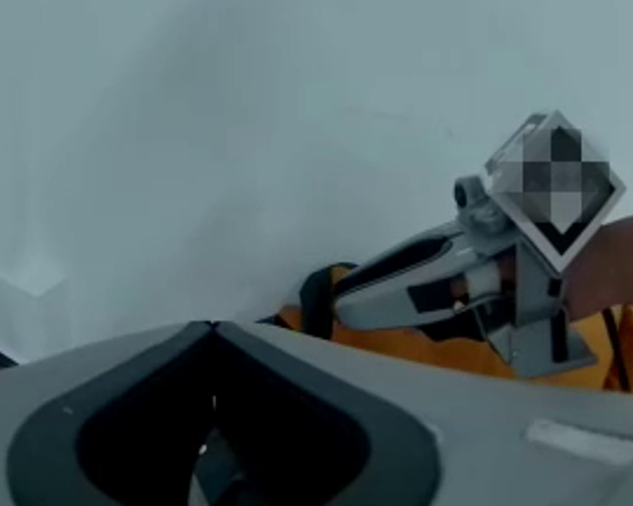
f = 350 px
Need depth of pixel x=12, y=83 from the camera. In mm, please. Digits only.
580
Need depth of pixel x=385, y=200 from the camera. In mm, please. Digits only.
682
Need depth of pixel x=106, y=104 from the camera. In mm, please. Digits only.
612
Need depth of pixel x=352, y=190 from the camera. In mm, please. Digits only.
677
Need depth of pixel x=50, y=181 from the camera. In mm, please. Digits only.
697
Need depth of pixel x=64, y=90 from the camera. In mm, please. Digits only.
595
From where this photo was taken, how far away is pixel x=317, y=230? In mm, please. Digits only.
717
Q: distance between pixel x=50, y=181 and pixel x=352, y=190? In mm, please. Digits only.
719
